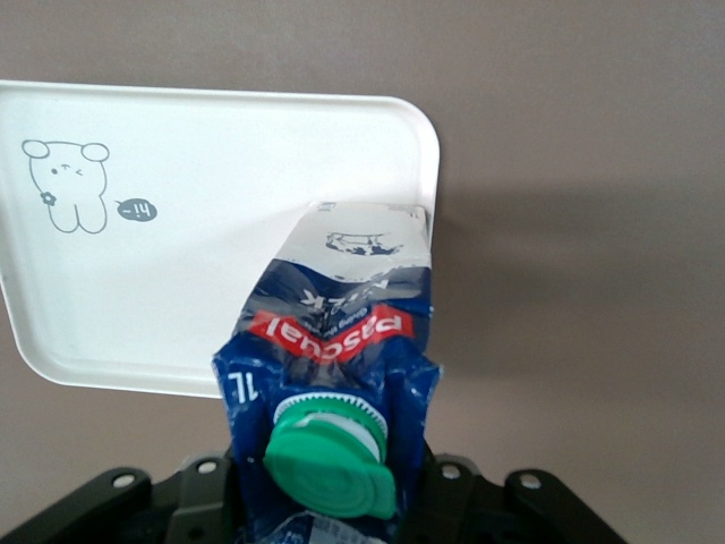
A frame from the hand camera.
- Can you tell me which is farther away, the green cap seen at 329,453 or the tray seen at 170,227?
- The tray.
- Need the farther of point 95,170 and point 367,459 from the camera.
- Point 95,170.
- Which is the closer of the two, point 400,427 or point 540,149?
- Point 400,427.
